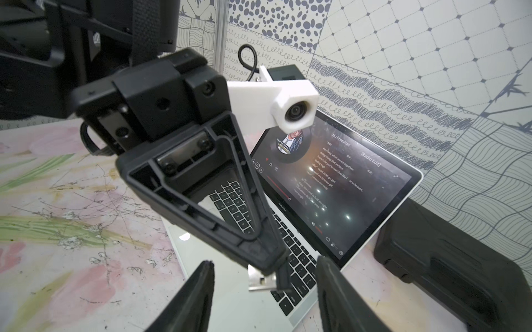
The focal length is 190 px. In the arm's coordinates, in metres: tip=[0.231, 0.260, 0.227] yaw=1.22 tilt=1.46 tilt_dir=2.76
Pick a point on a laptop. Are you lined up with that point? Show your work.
Laptop: at (337, 184)
Spot straight below the gripper: (264, 268)
Gap right in the image ≈ 0.163 m
Gap up in the image ≈ 0.217 m
Image right, in the arm's axes = (cos(yaw), sin(yaw)) = (cos(1.22), sin(1.22)) = (0.344, 0.939)
Image up, in the arm's axes = (-sin(yaw), cos(yaw)) = (-0.939, 0.344)
Move = gap right · image right + gap up · image up = 0.163 · (0.344, 0.939) + 0.217 · (-0.939, 0.344) = (-0.148, 0.228) m
New position = tip + move = (0.231, 0.260) + (-0.148, 0.228) = (0.083, 0.488) m
Distance to move = √((-0.148)² + 0.228²) = 0.272 m
Lined up (within 0.02 m)? 0.272 ≥ 0.02, so no
